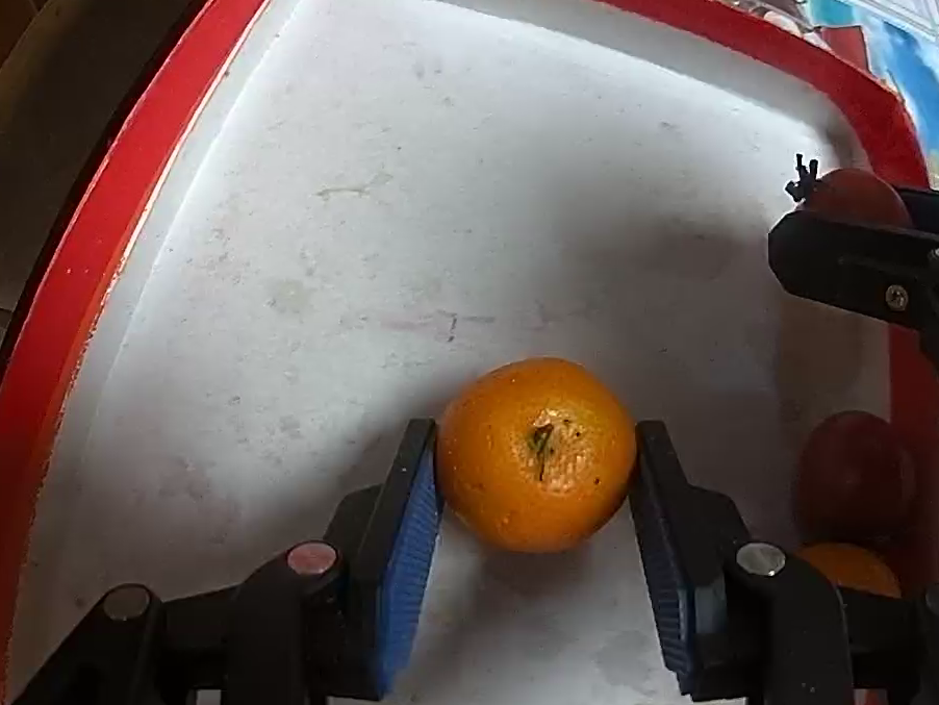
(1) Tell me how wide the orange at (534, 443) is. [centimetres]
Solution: 3.4 cm
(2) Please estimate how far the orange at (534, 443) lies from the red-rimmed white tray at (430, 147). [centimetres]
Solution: 8.9 cm
